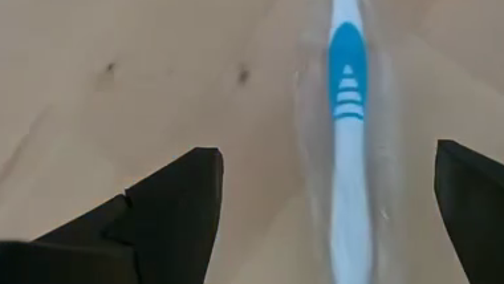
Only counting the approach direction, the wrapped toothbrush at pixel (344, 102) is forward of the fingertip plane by 3.3cm.
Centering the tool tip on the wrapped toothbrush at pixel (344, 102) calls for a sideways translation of 0.8cm right.
